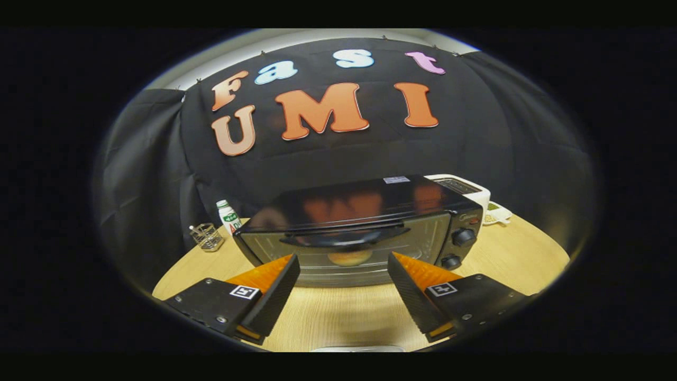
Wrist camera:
1. Report the depth value at the white toaster near (x=465, y=188).
[1] 39 cm [2] 86 cm [3] 27 cm [4] 58 cm
[1]
2. For this image, determine the depth of the oven near (x=365, y=227).
[1] 37 cm [2] 19 cm
[2]
3. What's the distance to the table near (x=338, y=317) from the camera position?
[1] 14 cm [2] 6 cm [3] 22 cm [4] 9 cm
[3]
4. Give me the range from the camera to the spot at (x=231, y=273).
[1] 24 cm [2] 35 cm
[2]
